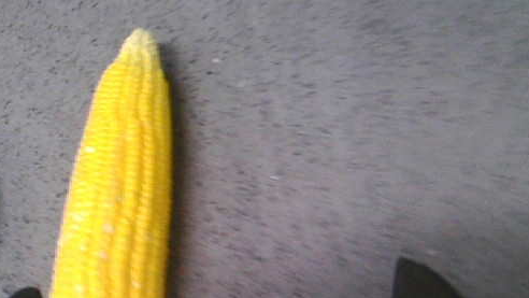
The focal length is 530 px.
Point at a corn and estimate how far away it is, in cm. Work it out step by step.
Location: (112, 253)
Endpoints: (66, 197), (170, 203)
Size in pixels = √((170 - 66)² + (203 - 197)²) = 104 px
Real size ≈ 5.0 cm
Distance from the camera = focal length · real size / size in pixels = 530 · 5.0 / 104 = 25.5 cm
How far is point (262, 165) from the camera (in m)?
0.288
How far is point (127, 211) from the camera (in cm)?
24.6
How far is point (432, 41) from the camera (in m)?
0.296
